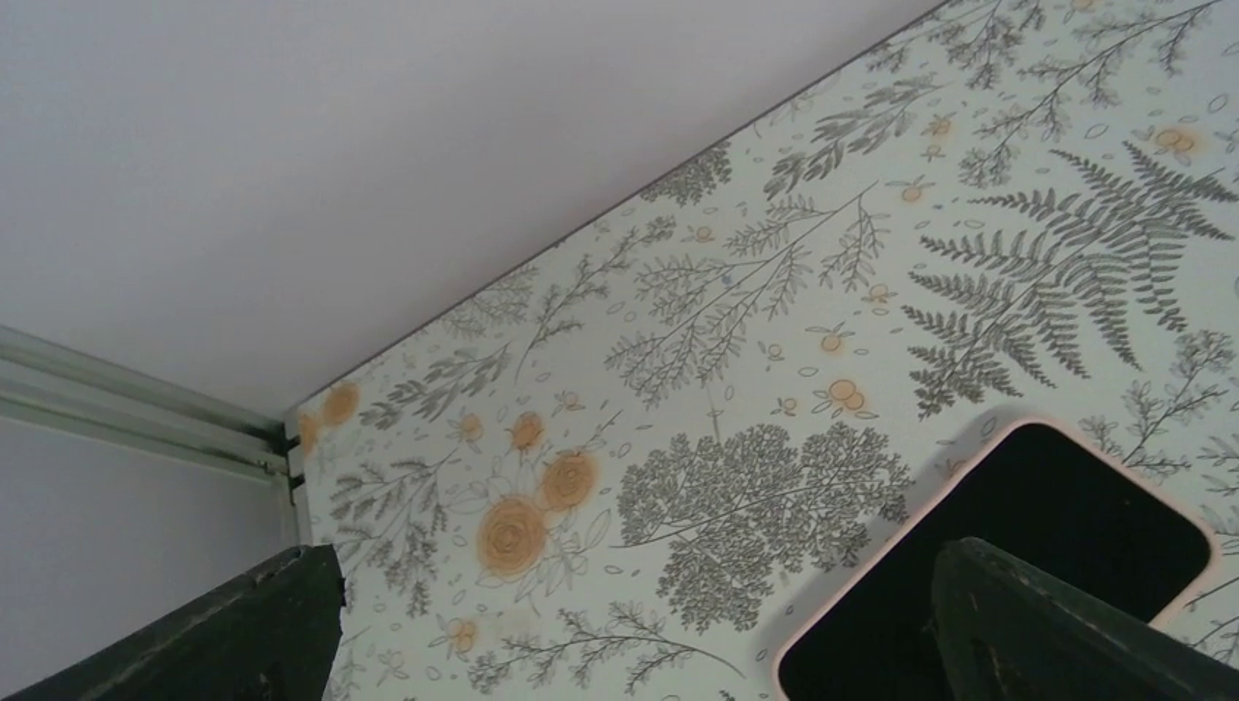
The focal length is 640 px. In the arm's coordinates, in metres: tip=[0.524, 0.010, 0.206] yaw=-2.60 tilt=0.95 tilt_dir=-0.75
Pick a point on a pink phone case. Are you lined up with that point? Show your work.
Pink phone case: pixel (1194, 590)
Going straight down, the gripper lands at: (805, 630)
Error right in the image ≈ 0.128 m
Error up in the image ≈ 0.009 m
Image right, in the arm's axes = (cos(yaw), sin(yaw)) = (cos(-2.60), sin(-2.60)) = (-0.857, -0.516)
Image up, in the arm's axes = (-sin(yaw), cos(yaw)) = (0.516, -0.857)
Move = error right × image right + error up × image up = 0.128 × (-0.857, -0.516) + 0.009 × (0.516, -0.857) = (-0.105, -0.074) m
New position = tip + move = (0.524, 0.010) + (-0.105, -0.074) = (0.419, -0.064) m
Length of the move = √((-0.105)² + (-0.074)²) = 0.128 m
Lined up (within 0.02 m)? 0.128 ≥ 0.02, so no
